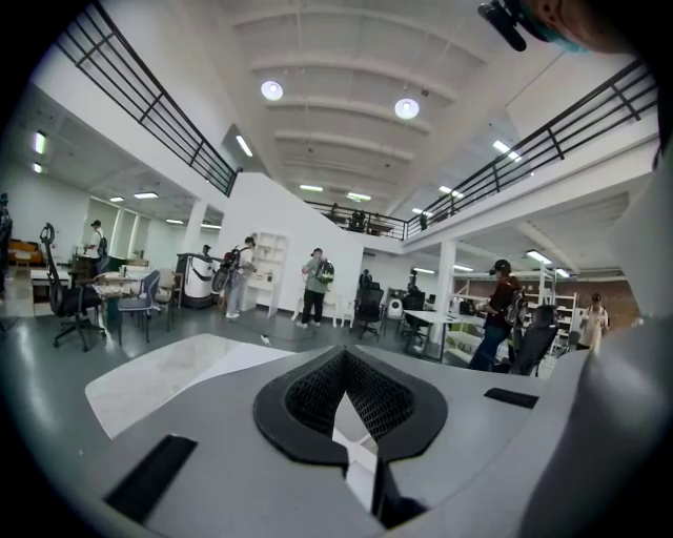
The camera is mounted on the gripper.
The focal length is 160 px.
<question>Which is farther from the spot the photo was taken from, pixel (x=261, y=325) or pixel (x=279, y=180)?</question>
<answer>pixel (x=279, y=180)</answer>
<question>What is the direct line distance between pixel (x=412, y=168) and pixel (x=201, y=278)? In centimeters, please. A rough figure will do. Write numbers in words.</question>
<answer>seven hundred seventy-three centimetres</answer>
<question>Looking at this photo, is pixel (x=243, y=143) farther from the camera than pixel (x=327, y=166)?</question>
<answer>no</answer>
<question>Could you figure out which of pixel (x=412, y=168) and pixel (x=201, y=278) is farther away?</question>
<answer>pixel (x=412, y=168)</answer>
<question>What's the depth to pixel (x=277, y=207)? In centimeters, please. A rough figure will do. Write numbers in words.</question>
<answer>three hundred ninety-five centimetres</answer>
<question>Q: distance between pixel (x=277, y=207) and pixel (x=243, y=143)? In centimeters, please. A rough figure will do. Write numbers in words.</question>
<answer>three hundred eighty-six centimetres</answer>
